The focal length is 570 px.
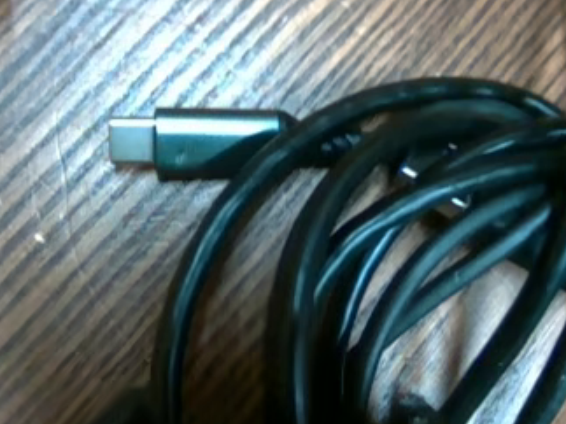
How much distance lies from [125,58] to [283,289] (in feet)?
0.165

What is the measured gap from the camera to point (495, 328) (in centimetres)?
10.7

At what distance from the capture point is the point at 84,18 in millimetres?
101

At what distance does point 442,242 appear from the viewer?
0.308 feet

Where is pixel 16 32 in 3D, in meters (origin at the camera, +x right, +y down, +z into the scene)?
(-0.047, -0.031, 0.100)

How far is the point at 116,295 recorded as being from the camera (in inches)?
3.89

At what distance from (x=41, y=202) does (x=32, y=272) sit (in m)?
0.012

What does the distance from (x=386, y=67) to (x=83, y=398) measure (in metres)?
0.081

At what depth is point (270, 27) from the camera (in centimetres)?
10.6

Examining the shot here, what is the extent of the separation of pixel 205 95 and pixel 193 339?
44mm

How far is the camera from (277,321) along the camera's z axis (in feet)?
0.289

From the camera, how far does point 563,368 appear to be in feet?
0.302

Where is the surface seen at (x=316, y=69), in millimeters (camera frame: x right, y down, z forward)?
(6, -27, 107)

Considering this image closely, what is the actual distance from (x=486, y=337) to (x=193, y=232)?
5.8cm

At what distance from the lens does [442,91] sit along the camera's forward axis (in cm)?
10.2

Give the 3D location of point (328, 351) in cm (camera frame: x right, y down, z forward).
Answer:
(0.7, 2.3, 9.3)

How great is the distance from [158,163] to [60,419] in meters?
0.047

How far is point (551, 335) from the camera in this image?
10.8cm
